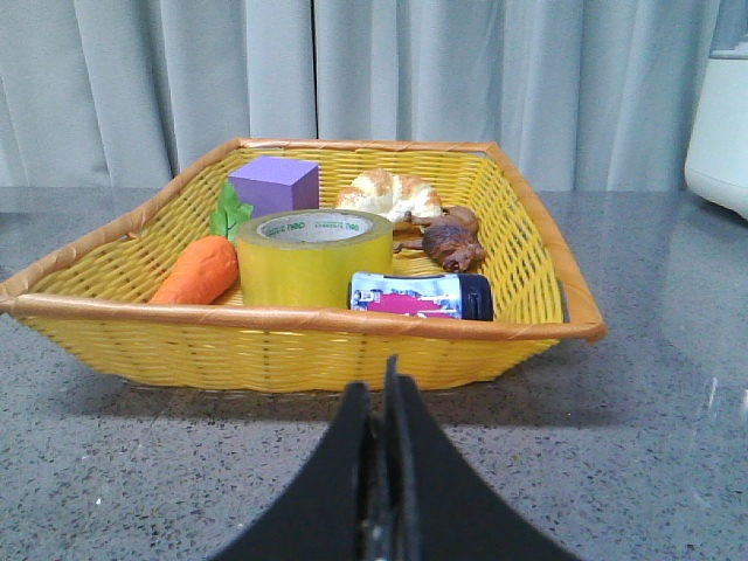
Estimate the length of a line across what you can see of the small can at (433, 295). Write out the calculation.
Actual size ≈ 7.8 cm
Edge pixels: (348, 294), (492, 297)
Size in pixels = √((492 - 348)² + (297 - 294)²) = 144 px
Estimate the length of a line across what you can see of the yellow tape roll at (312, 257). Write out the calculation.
Actual size ≈ 10.4 cm
Edge pixels: (237, 255), (391, 261)
Size in pixels = √((391 - 237)² + (261 - 255)²) = 154 px
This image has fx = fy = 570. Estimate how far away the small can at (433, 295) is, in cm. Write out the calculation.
Depth = focal length · actual size / size in pixels = 570 · 7.8 / 144 = 30.9 cm
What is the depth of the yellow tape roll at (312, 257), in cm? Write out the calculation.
Depth = focal length · actual size / size in pixels = 570 · 10.4 / 154 = 38.5 cm
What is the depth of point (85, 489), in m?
0.25
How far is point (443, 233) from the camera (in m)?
0.46
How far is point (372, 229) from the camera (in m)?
0.40
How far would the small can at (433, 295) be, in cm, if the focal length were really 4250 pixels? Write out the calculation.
Depth = focal length · actual size / size in pixels = 4250 · 7.8 / 144 = 230.2 cm
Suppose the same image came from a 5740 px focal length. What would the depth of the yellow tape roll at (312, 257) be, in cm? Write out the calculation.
Depth = focal length · actual size / size in pixels = 5740 · 10.4 / 154 = 387.6 cm
